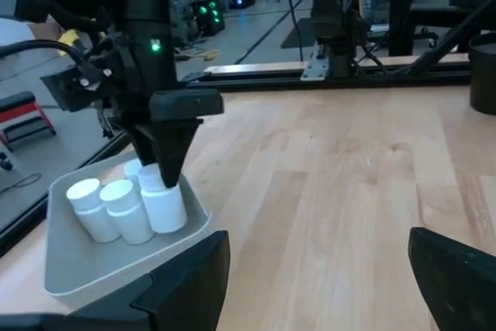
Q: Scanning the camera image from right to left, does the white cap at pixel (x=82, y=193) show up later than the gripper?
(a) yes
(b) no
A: a
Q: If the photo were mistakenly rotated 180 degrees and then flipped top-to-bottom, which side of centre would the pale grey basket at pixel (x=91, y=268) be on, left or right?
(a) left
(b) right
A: b
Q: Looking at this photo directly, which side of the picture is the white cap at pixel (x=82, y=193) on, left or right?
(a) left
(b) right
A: a
